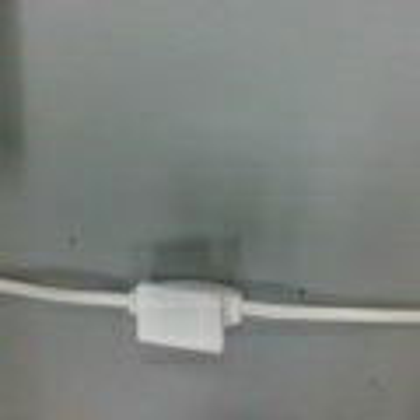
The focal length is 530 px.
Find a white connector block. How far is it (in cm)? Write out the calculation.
Pixel: (187, 316)
Endpoints: (138, 316), (239, 316)
Size in the image = 239 - 138 = 101 px
Actual size: about 5.0 cm
Distance = focal length * actual size / size in the image = 530 * 5.0 / 101 = 26.2 cm
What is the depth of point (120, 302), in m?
0.27
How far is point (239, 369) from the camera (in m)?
0.29
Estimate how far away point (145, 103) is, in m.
0.26
